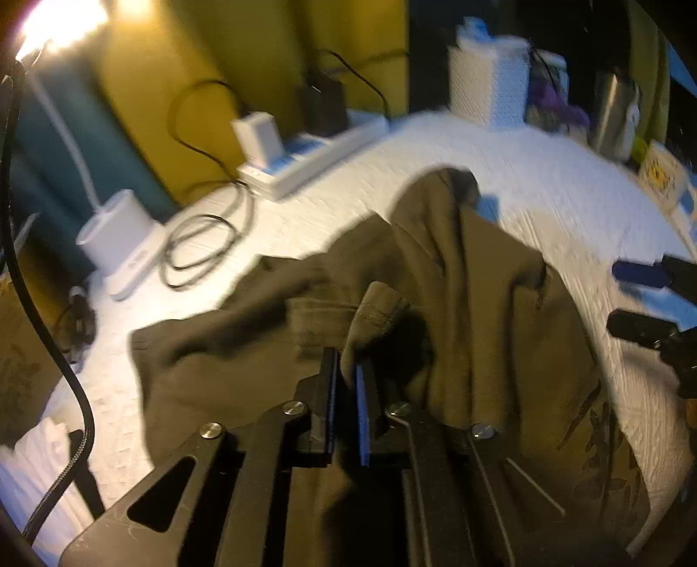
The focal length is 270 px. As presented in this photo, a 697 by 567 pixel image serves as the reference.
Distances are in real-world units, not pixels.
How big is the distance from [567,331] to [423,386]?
0.07m

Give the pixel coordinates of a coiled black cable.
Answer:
(204,244)

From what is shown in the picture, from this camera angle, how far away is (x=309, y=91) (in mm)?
228

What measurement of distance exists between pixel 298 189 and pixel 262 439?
25.2 cm

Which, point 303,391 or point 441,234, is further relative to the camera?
point 441,234

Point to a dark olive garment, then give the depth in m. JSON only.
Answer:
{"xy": [479, 314], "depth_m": 0.109}

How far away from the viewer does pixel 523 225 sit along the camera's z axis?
19.5cm

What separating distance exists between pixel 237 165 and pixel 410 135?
0.739 ft

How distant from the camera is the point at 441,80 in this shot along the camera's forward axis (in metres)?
0.30

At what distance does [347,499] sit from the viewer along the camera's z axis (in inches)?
3.53

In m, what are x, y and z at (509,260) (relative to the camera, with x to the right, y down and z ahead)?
(0.081, -0.014, 0.116)

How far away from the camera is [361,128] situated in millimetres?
282

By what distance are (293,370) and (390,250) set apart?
8.7 cm

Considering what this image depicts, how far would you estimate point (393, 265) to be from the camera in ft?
0.48

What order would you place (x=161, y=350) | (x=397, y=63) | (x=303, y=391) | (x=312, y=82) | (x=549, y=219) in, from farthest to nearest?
(x=397, y=63) → (x=312, y=82) → (x=549, y=219) → (x=161, y=350) → (x=303, y=391)

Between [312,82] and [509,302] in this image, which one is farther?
[312,82]

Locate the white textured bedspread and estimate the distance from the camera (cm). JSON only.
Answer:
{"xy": [544, 182], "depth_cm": 22.3}

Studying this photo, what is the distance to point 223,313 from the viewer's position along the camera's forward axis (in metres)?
0.16

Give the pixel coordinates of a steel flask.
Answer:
(614,117)

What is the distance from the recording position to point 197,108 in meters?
0.20

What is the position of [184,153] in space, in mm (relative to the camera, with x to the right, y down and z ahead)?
(-188, -156, 238)
